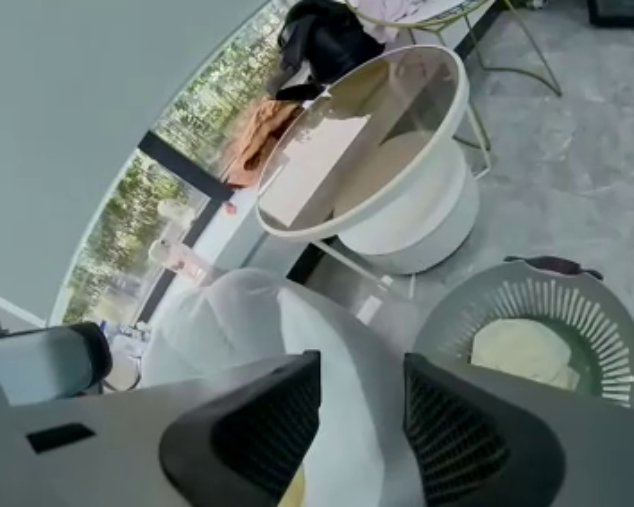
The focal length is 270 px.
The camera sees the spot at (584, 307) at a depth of 28.5 centimetres.
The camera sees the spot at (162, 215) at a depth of 121.5 centimetres.
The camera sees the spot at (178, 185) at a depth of 117.4 centimetres.
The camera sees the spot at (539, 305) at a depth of 35.1 centimetres.
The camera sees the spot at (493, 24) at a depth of 103.7 centimetres.
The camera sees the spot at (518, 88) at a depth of 76.8 centimetres.
